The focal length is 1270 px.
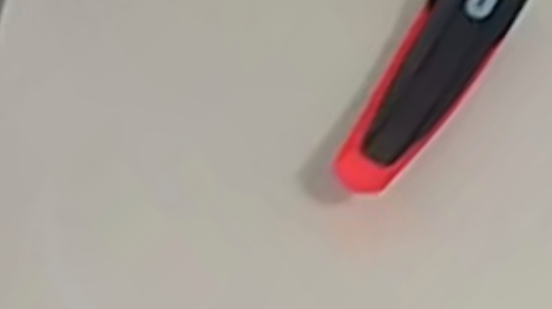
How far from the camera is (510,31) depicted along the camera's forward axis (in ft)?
3.57

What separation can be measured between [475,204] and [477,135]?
0.216 ft

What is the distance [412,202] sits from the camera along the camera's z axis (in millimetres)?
978

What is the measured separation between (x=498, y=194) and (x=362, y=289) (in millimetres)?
140

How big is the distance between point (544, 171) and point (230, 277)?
26.5cm

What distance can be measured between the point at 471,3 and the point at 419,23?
55 mm

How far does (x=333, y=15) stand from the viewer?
3.635ft

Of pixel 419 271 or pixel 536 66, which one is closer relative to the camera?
pixel 419 271

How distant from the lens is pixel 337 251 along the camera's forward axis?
94.4 cm

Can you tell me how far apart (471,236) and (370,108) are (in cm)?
14.0

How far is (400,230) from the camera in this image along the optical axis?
0.97 m

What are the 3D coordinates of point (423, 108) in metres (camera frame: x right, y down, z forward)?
(0.122, -0.038, 1.053)

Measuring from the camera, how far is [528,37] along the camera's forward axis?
1083mm

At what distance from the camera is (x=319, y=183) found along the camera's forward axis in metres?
0.97

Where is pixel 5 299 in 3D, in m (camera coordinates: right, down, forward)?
(-0.214, 0.114, 1.018)

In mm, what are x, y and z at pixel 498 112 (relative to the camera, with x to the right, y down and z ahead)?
(182, -34, 1038)

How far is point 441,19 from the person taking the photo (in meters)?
1.11

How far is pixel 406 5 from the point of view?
1.10 metres

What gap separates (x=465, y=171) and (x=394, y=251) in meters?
0.09
